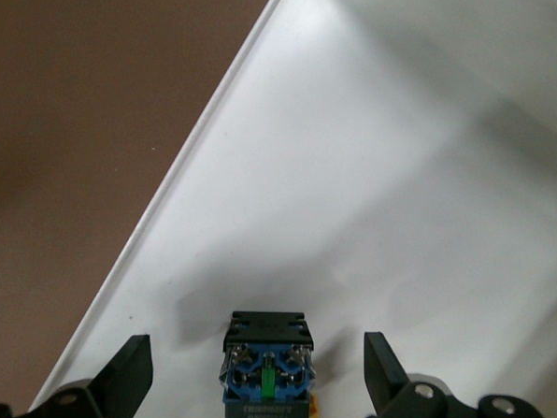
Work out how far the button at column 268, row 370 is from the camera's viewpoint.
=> 0.143 metres
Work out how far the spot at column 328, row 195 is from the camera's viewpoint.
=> 0.167 metres
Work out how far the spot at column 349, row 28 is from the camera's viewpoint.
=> 0.155 metres
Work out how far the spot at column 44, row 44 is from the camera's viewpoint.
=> 0.281 metres
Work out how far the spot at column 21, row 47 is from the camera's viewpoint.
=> 0.281 metres
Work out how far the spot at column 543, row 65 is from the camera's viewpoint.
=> 0.129 metres
